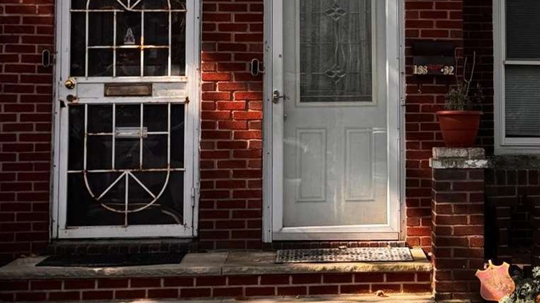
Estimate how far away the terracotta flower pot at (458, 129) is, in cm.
785.2
